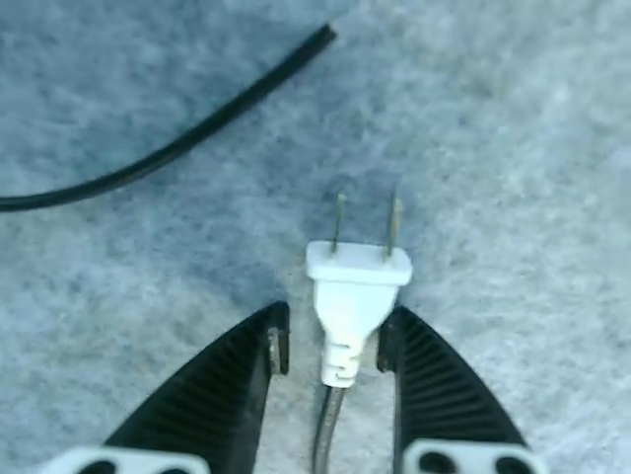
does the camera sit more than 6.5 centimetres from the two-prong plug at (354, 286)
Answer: Yes.
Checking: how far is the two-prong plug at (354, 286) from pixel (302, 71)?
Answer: 4.8 centimetres.
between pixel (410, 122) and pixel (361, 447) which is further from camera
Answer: Pixel (361, 447).
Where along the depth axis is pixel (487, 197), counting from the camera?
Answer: 10.2 centimetres.
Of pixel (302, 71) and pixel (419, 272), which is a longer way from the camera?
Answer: Pixel (419, 272).
